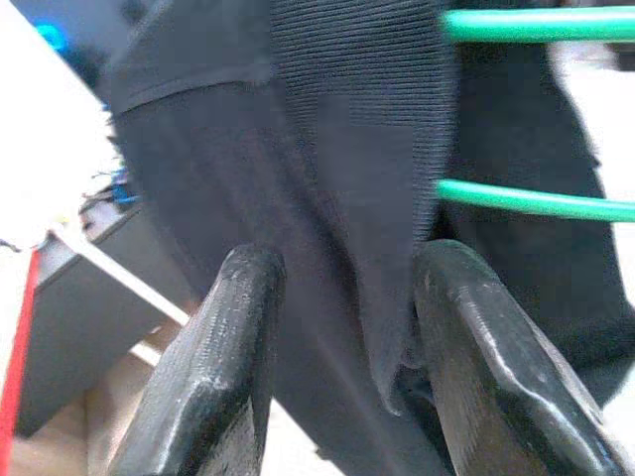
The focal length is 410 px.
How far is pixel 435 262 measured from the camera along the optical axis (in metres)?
0.085

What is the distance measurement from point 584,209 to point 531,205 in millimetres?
15

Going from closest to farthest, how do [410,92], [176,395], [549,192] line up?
1. [176,395]
2. [410,92]
3. [549,192]

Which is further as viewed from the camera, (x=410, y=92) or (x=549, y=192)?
(x=549, y=192)

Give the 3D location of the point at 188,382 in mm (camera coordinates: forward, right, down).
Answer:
(56, -19, 20)

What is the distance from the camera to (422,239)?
10.5 centimetres

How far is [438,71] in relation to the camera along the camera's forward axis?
9.2 cm

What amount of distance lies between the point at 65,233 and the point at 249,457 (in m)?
0.777

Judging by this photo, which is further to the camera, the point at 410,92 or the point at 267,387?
the point at 410,92

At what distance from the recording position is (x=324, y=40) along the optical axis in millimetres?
94

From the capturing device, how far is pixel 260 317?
68 mm

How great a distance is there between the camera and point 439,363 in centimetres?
7.8

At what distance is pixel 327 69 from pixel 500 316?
0.068m

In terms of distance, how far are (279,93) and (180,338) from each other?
74mm

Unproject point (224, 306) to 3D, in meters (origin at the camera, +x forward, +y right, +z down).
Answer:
(0.068, -0.016, 0.012)

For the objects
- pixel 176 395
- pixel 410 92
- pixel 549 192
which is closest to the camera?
pixel 176 395

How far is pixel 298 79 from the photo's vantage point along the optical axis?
103mm

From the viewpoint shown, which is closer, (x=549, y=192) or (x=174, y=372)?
(x=174, y=372)

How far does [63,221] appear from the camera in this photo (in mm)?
713

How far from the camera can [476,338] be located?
0.207 ft

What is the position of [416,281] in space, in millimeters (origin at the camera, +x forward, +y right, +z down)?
(95, 22, 10)

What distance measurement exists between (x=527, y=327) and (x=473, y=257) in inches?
0.89
